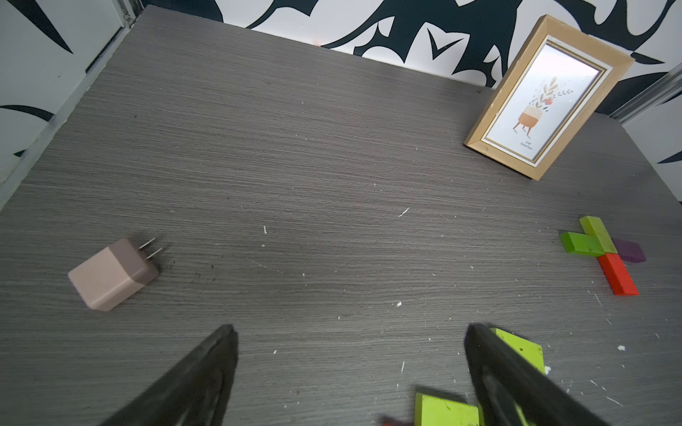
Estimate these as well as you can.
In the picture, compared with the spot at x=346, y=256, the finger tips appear lower.
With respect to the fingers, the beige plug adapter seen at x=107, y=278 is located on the left.
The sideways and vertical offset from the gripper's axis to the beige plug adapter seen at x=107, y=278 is 8.0 in to the left and 2.2 in down.
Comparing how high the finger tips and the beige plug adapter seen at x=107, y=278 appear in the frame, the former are lower.
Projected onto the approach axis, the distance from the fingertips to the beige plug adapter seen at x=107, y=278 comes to 3.6 in.
